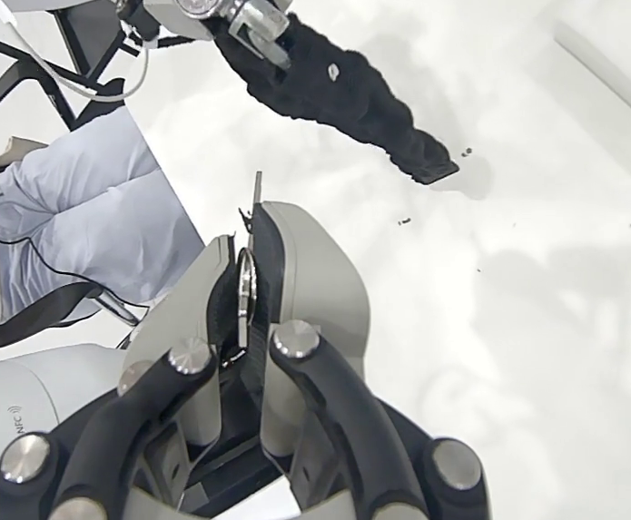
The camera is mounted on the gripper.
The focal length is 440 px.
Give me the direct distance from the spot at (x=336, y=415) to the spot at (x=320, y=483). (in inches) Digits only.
0.6
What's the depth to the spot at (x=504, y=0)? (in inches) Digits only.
15.5
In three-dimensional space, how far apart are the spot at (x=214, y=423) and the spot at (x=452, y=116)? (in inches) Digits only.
15.6
